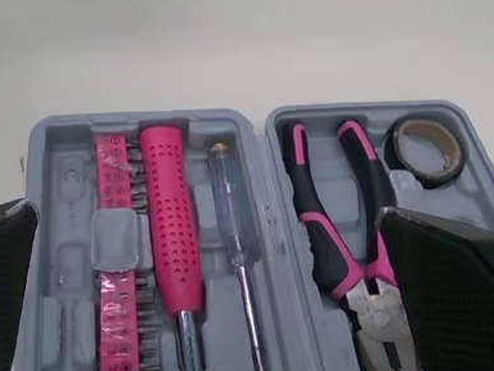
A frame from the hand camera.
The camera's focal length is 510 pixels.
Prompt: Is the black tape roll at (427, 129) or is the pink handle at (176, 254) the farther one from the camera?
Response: the black tape roll

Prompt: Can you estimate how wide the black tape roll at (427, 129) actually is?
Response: 4.2 cm

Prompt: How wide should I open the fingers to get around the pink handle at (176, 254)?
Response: 2.1 cm

